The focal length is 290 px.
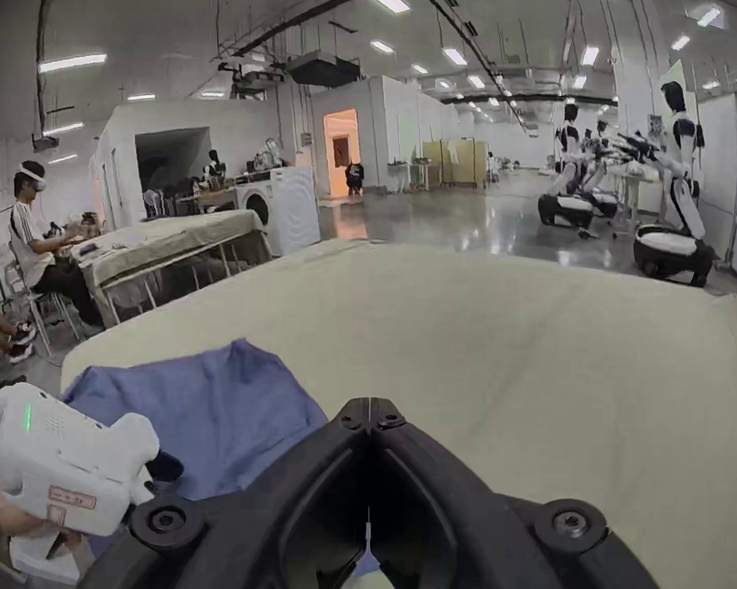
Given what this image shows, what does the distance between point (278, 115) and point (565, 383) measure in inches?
341.47

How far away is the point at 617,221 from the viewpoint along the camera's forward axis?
3.13 meters

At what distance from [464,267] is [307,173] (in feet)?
7.75

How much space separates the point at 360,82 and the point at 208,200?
18.255 ft

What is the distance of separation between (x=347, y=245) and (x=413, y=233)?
2471mm

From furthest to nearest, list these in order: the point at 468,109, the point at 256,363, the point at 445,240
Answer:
the point at 468,109, the point at 445,240, the point at 256,363

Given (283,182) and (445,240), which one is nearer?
(283,182)

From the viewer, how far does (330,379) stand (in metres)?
0.44

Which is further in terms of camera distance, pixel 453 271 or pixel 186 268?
pixel 186 268

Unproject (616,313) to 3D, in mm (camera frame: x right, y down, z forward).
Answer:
(553, 51, 504)

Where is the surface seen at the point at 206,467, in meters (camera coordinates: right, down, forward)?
(-0.198, 0.215, 0.288)

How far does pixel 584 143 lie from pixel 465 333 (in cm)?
362.8

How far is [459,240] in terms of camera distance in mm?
3026

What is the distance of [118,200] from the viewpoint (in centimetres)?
462.3

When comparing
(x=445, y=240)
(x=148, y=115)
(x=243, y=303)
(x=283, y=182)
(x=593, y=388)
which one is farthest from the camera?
(x=148, y=115)

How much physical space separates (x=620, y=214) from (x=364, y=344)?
15.810 feet

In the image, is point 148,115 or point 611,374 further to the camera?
point 148,115

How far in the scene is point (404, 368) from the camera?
0.45 meters

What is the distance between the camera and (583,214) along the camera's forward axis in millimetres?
2753

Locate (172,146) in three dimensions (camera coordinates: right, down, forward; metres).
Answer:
(-4.809, -3.541, 5.517)

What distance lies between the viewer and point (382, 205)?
563.5cm

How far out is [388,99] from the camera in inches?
238.15

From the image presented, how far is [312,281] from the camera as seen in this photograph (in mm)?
842
